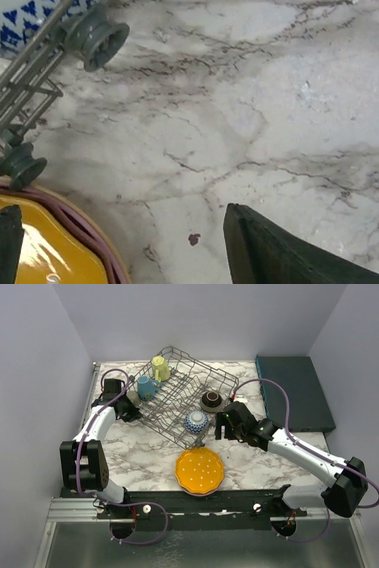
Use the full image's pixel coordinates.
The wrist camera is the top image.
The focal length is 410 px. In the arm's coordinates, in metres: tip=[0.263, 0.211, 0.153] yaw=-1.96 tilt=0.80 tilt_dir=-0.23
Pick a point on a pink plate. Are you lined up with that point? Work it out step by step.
Pink plate: pixel (104, 236)
Going straight down, the gripper lands at: (168, 173)
Error right in the image ≈ -0.038 m
Error up in the image ≈ -0.037 m
Image right, in the arm's axes = (cos(yaw), sin(yaw)) = (cos(-1.96), sin(-1.96)) = (-0.379, -0.925)
Image up, in the arm's axes = (-sin(yaw), cos(yaw)) = (0.925, -0.379)
Move = error right * image right + error up * image up = -0.038 * (-0.379, -0.925) + (-0.037) * (0.925, -0.379) = (-0.020, 0.049) m
Goal = tip + move = (0.263, 0.211) + (-0.020, 0.049) = (0.243, 0.260) m
Length of the move = sqrt((-0.020)^2 + 0.049^2) = 0.053 m
Lined up (within 0.02 m)? 0.053 >= 0.02, so no
